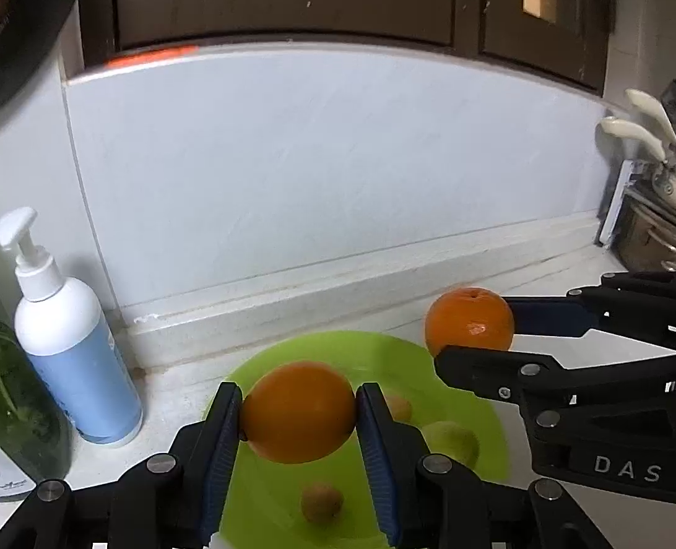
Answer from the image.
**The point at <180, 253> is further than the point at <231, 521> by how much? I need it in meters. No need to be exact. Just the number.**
0.09

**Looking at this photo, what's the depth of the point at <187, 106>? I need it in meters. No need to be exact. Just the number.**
0.23

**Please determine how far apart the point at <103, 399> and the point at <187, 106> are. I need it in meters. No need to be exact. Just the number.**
0.21

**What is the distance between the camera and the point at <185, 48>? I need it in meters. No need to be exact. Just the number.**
0.24

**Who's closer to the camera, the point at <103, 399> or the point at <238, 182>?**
point at <103, 399>

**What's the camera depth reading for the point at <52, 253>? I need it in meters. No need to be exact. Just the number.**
0.23

